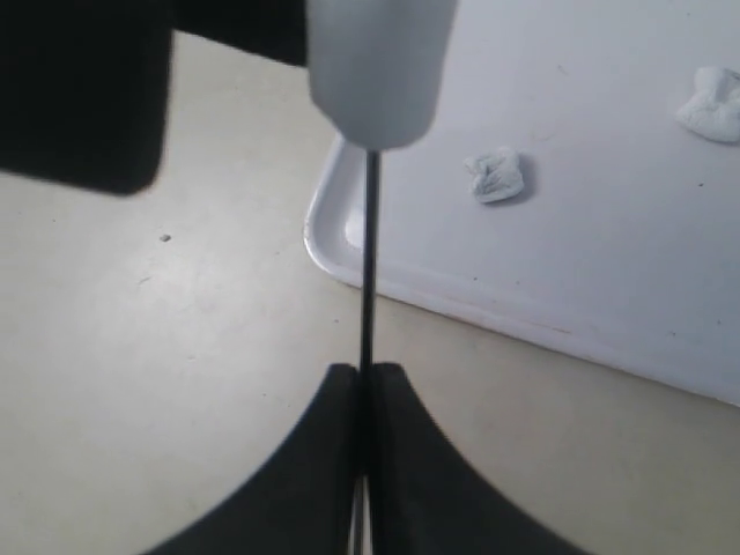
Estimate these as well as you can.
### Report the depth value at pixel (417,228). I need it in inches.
11.0

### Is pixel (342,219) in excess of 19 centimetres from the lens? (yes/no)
yes

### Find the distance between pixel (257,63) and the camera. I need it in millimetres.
354

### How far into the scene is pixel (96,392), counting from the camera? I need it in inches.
12.6

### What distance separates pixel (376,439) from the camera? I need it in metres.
0.091

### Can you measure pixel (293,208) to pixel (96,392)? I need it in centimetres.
15.0

